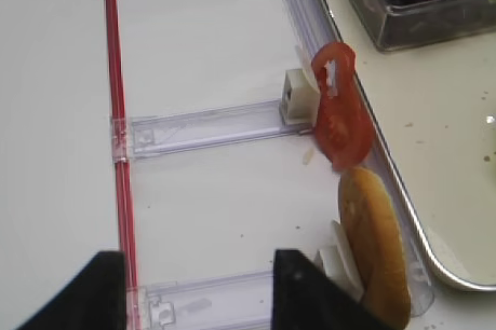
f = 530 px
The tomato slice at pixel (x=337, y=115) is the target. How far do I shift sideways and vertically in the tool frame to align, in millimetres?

103 millimetres right, 34 millimetres down.

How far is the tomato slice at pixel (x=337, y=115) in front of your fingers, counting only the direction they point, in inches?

Around 10 inches.

